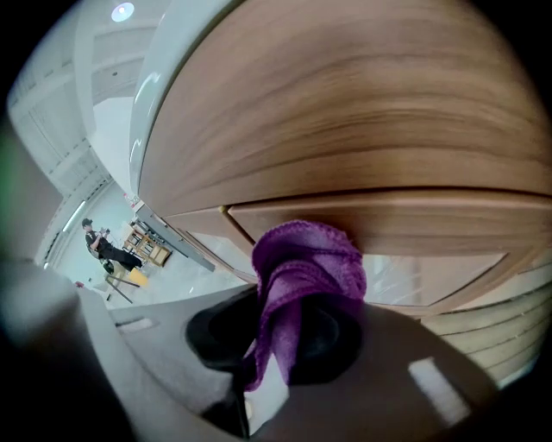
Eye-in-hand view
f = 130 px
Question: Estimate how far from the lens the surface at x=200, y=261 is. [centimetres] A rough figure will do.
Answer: about 96cm

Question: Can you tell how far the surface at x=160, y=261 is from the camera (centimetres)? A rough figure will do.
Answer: about 156cm

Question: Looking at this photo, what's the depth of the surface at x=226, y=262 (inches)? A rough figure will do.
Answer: about 14in

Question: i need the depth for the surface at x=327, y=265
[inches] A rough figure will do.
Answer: about 4in

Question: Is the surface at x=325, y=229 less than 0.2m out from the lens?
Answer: yes

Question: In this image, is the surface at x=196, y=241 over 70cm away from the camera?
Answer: no

